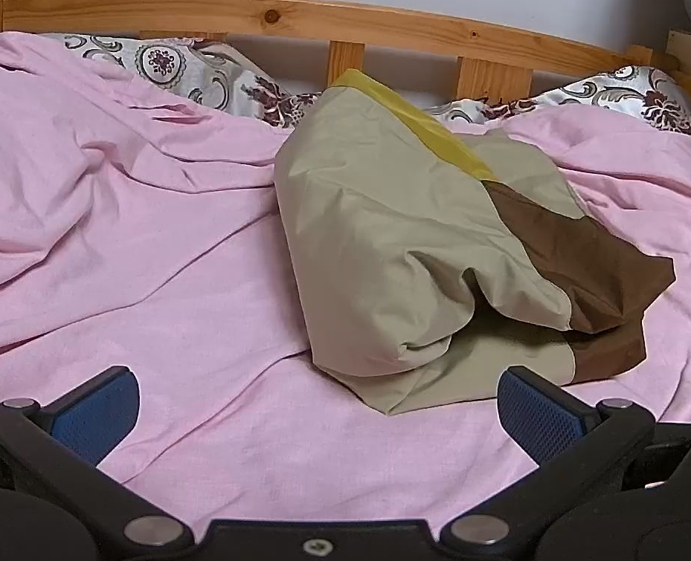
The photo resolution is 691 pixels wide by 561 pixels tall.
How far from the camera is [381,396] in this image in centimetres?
33.3

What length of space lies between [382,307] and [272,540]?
0.793 ft

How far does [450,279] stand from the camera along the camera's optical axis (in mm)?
308

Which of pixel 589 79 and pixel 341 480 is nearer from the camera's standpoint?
pixel 341 480

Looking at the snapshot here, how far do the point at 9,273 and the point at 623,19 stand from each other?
0.970 meters

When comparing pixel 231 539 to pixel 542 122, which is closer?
pixel 231 539

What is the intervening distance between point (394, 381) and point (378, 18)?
1.801ft

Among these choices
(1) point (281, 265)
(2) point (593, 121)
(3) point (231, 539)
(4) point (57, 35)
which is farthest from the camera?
(2) point (593, 121)

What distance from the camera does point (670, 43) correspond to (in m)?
0.788

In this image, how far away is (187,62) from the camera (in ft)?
2.049

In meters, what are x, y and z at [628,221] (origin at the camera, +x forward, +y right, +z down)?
(0.548, 0.308, -0.059)

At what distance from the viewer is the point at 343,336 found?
12.74 inches

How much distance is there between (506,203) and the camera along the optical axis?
0.425 m

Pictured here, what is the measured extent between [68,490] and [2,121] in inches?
16.33

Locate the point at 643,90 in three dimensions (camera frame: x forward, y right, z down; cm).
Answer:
(66.1, 41.7, -25.4)

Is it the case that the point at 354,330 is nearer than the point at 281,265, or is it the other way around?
the point at 354,330

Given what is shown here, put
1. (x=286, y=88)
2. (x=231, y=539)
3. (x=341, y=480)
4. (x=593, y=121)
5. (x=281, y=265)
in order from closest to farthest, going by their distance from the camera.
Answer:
(x=231, y=539)
(x=341, y=480)
(x=281, y=265)
(x=593, y=121)
(x=286, y=88)

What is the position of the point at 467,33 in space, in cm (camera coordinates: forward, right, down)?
(72.3, 17.7, -34.6)

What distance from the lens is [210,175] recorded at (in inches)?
20.86

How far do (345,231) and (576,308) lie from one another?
15.7 cm

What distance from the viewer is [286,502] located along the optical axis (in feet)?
0.876

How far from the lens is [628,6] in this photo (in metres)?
0.795

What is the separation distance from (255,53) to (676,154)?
0.569 m
